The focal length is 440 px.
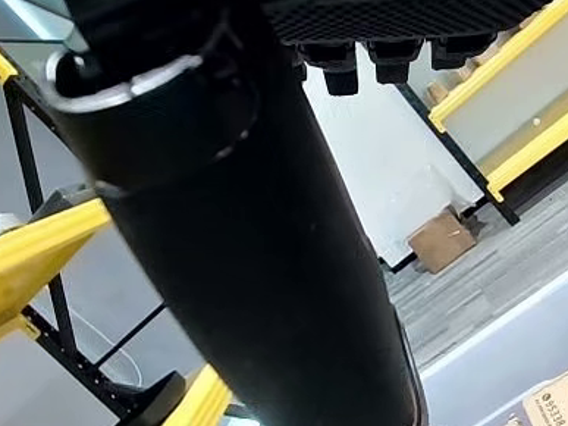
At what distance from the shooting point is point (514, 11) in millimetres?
61

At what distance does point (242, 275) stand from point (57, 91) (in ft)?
0.103

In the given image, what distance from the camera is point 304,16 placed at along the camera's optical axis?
6.3 centimetres

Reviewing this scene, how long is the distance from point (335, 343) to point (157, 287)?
0.028 meters

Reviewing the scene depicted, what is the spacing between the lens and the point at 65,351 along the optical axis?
103.5 cm

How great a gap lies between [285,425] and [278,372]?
1.2 centimetres

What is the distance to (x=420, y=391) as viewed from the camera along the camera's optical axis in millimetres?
87

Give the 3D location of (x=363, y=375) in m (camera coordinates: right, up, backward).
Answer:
(0.013, -0.026, -0.072)

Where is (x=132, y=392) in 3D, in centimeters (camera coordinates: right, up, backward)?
(-33.2, -40.1, -107.6)

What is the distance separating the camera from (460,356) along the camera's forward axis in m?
0.393

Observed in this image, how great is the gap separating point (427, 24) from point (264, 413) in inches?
2.69

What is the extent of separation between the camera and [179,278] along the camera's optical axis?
0.214 feet

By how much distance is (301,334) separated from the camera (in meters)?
0.067

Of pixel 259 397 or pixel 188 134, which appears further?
pixel 259 397

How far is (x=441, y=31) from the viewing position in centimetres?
6.9

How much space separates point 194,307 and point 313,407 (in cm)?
2.6

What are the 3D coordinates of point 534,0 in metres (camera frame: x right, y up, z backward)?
(0.036, 0.030, -0.058)

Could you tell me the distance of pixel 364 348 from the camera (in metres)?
0.071

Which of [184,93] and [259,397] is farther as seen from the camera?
[259,397]
